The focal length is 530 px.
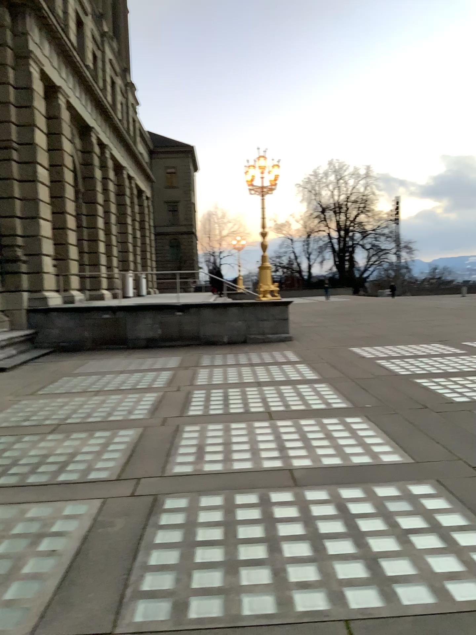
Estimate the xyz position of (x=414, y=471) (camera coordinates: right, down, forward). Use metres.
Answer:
(1.46, 1.33, 4.38)

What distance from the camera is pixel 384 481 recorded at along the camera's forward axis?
4.21 metres

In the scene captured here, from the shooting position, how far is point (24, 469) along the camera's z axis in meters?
4.91

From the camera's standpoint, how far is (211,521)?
3.63 meters

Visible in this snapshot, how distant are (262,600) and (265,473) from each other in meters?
1.79

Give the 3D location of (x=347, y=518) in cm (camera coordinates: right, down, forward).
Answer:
(75, 141, 360)

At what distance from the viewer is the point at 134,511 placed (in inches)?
153

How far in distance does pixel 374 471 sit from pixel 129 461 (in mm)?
2211

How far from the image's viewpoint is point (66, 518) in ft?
12.4

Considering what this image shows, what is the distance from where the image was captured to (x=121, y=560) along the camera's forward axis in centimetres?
318

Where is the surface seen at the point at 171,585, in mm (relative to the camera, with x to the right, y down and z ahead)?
(-361, 1506, 2906)

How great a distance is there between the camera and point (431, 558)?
3066 mm

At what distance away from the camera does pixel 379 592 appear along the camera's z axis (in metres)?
2.75

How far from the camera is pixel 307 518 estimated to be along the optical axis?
11.9 feet
